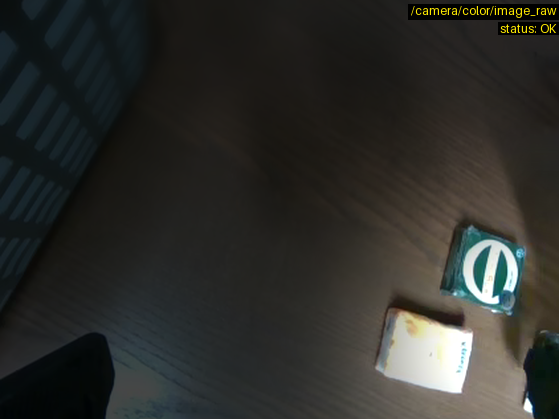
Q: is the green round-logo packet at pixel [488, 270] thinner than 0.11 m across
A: Yes.
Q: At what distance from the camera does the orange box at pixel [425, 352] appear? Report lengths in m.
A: Around 0.350 m.
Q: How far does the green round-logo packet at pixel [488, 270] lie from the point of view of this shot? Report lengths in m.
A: Around 0.381 m.
